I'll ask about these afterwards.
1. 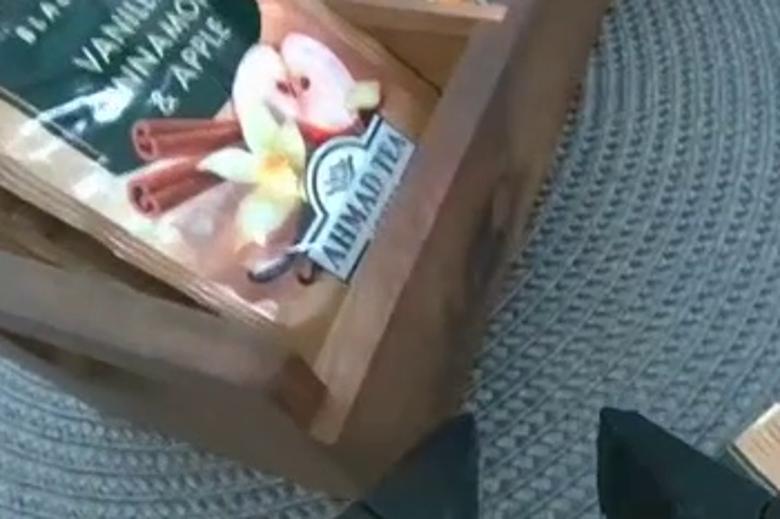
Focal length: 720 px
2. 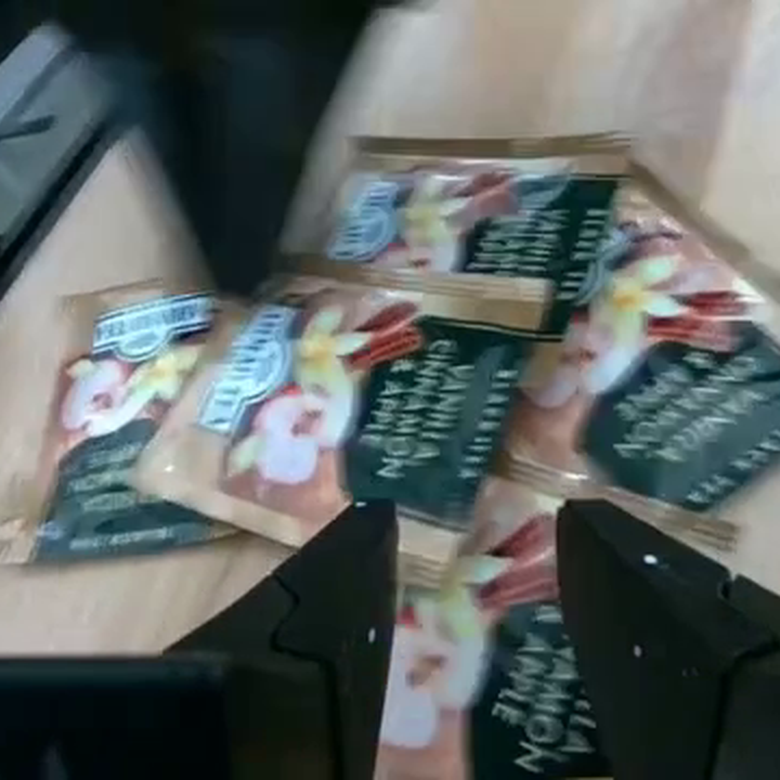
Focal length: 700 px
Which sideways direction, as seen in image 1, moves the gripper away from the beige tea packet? right
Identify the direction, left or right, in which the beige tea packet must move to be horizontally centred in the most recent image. right
